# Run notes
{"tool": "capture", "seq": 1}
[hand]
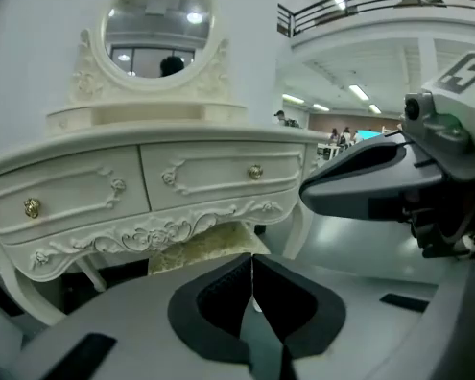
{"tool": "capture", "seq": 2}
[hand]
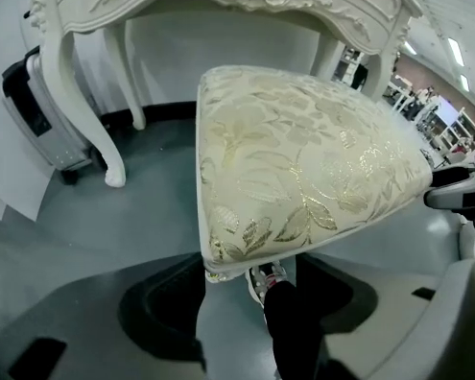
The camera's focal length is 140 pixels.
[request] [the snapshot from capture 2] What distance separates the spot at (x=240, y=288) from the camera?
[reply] Approx. 391 millimeters.
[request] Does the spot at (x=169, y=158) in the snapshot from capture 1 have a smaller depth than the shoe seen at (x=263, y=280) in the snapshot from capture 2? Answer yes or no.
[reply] Yes.
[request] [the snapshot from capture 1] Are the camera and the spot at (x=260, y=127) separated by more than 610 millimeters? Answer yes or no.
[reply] No.
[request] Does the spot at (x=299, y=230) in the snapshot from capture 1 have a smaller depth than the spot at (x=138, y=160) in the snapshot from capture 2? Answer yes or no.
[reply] Yes.
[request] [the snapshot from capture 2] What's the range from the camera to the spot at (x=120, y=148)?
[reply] Approx. 633 millimeters.
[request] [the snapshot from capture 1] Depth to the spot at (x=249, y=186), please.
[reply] Approx. 309 millimeters.
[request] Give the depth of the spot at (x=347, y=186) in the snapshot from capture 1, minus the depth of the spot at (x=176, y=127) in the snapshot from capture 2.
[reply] -644 millimeters.
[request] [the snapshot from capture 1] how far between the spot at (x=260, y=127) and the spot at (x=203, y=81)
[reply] Approx. 453 millimeters.
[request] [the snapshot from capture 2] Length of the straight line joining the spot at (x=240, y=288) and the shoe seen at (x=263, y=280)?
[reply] Approx. 89 millimeters.
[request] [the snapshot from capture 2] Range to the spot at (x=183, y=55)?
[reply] Approx. 489 millimeters.
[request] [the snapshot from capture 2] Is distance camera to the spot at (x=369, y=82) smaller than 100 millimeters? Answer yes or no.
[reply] No.
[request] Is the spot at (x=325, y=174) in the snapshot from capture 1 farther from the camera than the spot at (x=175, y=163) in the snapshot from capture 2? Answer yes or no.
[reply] No.
